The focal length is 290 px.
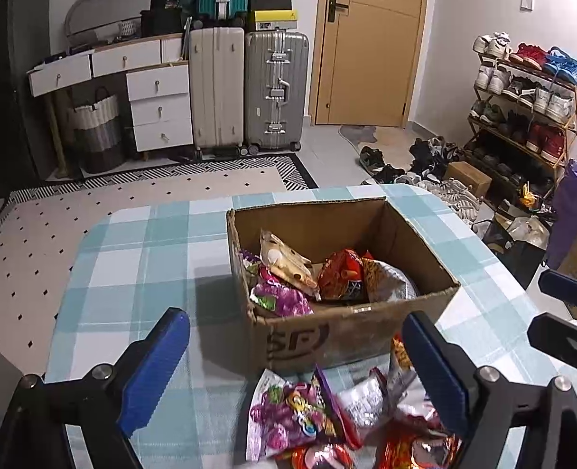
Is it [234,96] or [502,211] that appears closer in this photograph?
[502,211]

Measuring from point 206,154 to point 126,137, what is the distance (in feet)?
1.820

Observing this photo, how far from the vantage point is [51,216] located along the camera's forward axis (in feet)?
3.936

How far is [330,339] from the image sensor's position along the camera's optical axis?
0.244 m

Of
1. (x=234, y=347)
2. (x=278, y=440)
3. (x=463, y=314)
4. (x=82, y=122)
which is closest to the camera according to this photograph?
(x=278, y=440)

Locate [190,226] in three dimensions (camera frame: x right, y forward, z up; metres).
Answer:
(-0.165, 0.473, 0.014)

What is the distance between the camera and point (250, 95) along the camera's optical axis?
1.555 meters

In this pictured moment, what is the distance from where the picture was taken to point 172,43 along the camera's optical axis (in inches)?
49.57

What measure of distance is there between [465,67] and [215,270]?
7.428 feet

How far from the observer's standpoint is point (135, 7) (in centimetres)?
120.7

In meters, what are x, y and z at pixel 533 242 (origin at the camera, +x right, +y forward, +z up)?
(0.962, 0.847, -0.033)

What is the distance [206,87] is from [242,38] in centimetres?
34.5

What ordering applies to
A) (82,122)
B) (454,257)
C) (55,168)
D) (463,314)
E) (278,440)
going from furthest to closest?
1. (55,168)
2. (82,122)
3. (454,257)
4. (463,314)
5. (278,440)

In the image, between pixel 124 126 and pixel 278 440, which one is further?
pixel 124 126

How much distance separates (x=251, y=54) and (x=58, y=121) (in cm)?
132.6

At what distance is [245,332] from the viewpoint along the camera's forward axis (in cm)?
32.7

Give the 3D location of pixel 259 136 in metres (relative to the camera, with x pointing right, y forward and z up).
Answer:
(-0.181, 1.714, 0.599)

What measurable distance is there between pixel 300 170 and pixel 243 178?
1.109ft

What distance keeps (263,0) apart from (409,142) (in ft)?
5.047

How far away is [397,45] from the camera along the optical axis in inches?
75.10

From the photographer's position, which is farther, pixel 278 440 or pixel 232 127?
pixel 232 127

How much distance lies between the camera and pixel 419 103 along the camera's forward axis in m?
2.220

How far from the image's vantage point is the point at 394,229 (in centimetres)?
36.0
